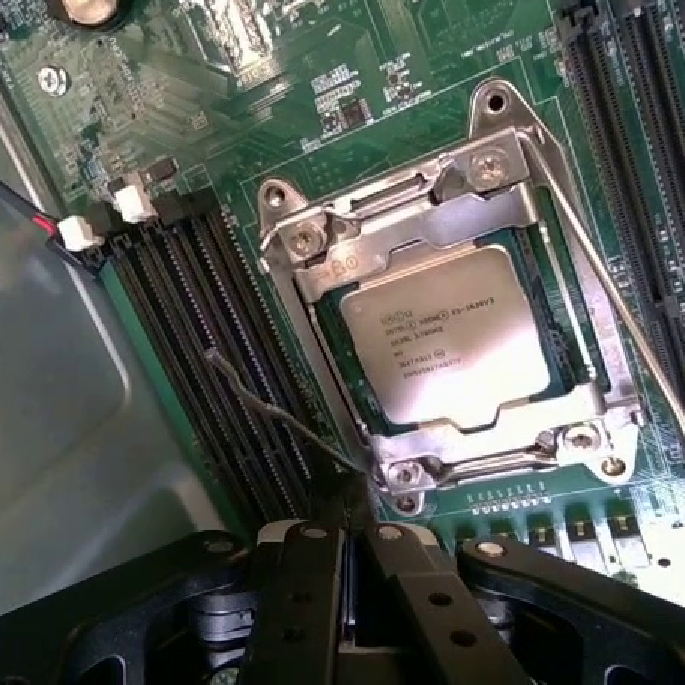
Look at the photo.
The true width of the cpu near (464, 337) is 1.7 inches.
